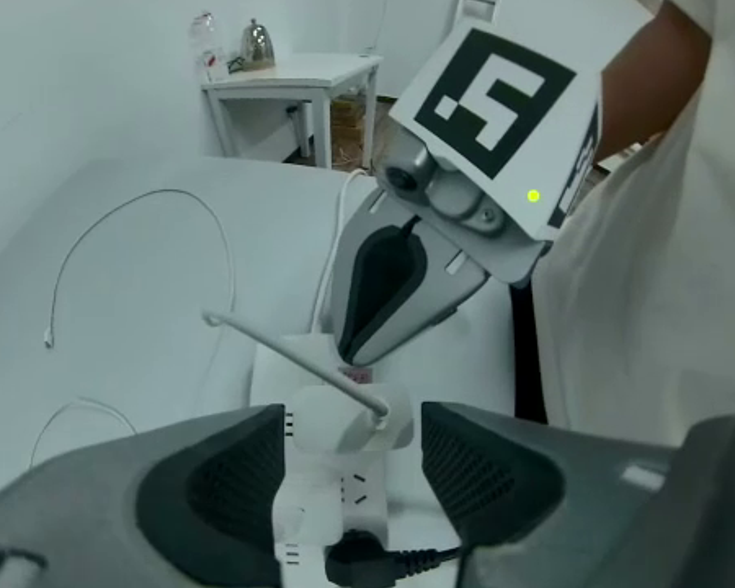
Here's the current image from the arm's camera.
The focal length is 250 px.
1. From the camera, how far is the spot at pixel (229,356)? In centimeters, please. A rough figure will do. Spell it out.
twenty centimetres
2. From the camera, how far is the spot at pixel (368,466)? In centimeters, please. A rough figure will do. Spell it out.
fourteen centimetres
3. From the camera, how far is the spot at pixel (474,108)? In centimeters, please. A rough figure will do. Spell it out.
eight centimetres
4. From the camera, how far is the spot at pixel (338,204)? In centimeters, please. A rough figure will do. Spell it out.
thirty-one centimetres
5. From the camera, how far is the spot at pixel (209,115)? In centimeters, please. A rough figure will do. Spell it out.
eighty-three centimetres
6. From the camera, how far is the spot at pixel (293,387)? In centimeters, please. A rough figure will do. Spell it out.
seventeen centimetres
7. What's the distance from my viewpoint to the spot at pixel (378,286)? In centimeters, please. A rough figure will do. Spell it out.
seventeen centimetres
